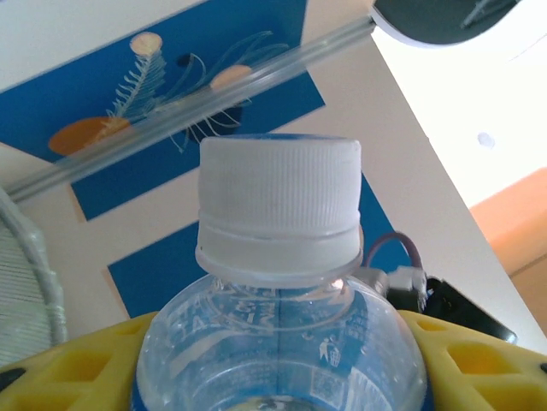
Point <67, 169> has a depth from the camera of 74 cm.
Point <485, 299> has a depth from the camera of 76 cm.
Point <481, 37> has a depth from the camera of 184 cm.
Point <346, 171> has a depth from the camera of 7 cm.
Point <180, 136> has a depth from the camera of 78 cm.
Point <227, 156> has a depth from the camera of 7 cm.
